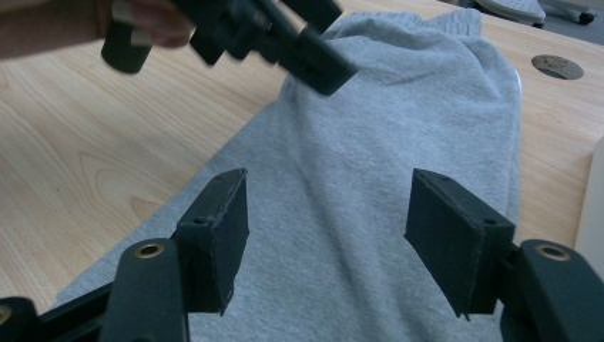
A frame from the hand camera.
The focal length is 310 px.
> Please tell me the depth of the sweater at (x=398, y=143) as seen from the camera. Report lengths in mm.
210 mm
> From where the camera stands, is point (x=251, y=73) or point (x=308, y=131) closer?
point (x=308, y=131)
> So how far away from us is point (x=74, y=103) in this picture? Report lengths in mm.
284 mm
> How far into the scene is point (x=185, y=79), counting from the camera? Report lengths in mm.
311 mm
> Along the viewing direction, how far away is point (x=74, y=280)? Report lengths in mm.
167 mm
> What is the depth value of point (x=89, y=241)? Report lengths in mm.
195 mm
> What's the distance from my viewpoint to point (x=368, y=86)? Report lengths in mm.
245 mm
